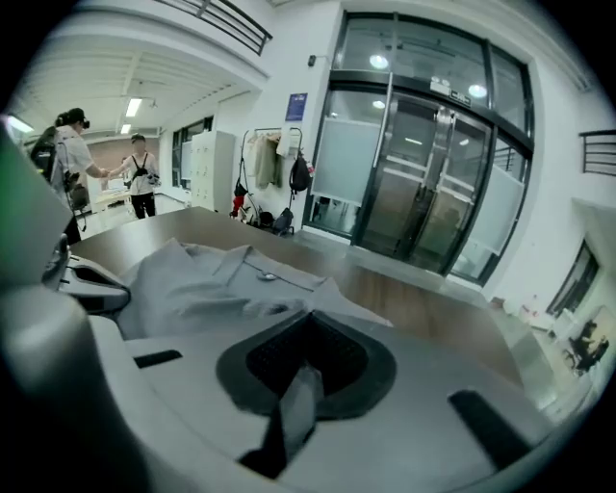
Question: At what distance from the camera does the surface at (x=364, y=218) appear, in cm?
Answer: approx. 211.9 cm

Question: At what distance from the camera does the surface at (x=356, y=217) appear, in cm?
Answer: approx. 223.5 cm

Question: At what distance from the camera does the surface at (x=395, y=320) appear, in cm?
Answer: approx. 21.3 cm

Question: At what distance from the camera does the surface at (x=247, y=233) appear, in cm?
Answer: approx. 41.5 cm

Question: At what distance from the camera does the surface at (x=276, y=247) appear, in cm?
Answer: approx. 36.7 cm

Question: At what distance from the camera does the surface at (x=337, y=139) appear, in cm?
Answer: approx. 191.3 cm

